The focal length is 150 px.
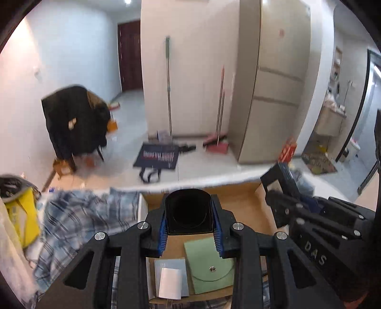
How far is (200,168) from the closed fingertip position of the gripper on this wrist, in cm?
127.1

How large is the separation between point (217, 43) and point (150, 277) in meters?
1.616

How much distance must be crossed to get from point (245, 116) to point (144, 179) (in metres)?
1.069

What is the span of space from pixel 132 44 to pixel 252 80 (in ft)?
11.716

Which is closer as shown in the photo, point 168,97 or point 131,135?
point 168,97

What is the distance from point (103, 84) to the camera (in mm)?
2478

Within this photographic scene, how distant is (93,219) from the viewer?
0.739 ft

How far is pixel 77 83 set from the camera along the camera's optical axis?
5.135 ft

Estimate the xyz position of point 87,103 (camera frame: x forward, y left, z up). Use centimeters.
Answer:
(93.5, 86.0, 48.3)

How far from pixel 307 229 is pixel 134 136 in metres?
1.971

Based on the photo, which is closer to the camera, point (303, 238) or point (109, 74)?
point (303, 238)

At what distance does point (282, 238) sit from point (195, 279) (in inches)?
7.33

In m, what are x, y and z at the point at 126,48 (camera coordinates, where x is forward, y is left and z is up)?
(2.741, 1.692, 2.966)

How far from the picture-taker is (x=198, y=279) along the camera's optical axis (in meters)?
0.171

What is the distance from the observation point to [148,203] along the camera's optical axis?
252mm

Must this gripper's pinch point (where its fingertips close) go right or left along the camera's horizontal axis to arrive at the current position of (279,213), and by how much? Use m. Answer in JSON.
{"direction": "right", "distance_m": 0.093}

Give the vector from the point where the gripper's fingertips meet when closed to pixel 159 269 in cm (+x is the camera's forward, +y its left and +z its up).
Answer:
(3.9, 4.5, -12.7)

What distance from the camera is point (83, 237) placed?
0.619ft

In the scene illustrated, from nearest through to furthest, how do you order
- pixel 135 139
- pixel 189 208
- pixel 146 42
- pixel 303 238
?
pixel 303 238
pixel 189 208
pixel 146 42
pixel 135 139

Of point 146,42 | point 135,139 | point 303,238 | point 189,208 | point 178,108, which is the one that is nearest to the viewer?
point 303,238

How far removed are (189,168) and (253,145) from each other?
0.662 meters

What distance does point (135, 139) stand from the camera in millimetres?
1763

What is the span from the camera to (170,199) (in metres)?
0.110

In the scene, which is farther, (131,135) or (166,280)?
(131,135)

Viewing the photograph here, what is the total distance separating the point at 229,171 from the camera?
1383 mm

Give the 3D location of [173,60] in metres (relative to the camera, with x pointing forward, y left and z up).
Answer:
(1.153, 0.163, 0.960)

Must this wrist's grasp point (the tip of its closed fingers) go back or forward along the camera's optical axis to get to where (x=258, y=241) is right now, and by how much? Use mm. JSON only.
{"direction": "back", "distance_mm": 68}
